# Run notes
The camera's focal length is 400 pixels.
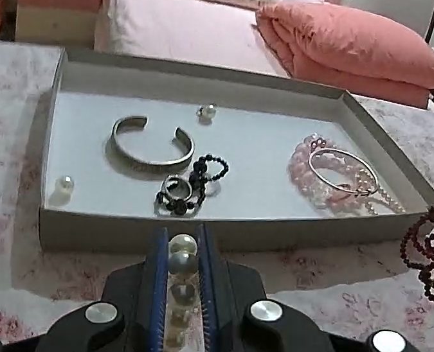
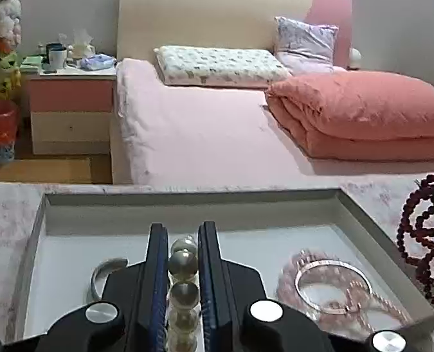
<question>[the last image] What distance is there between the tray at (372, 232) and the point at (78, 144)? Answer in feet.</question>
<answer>6.0</answer>
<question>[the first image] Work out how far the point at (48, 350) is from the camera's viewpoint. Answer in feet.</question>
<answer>0.2</answer>
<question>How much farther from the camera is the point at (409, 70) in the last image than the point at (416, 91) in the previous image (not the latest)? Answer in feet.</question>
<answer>4.3</answer>
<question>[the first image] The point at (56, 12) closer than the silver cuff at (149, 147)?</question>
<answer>No</answer>
